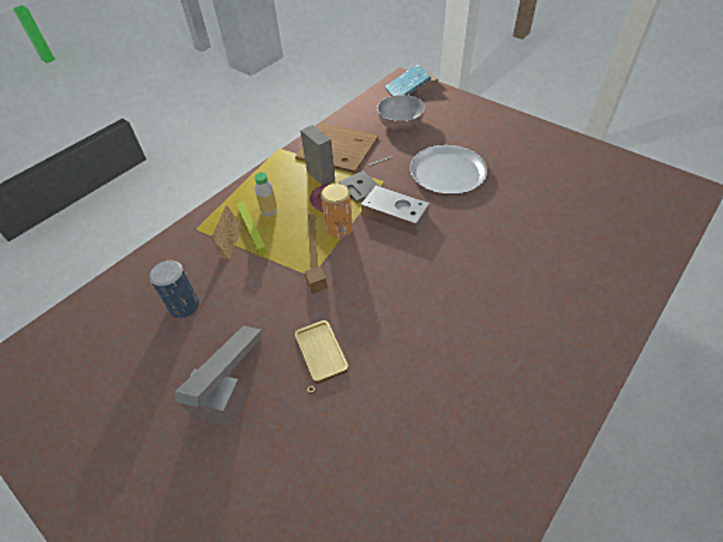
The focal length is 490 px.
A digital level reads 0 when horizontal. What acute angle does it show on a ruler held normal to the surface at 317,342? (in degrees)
90°

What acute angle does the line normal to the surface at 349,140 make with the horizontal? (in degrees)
90°

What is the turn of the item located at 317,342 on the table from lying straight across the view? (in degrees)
67°

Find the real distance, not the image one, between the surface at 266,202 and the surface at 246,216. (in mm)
61 millimetres

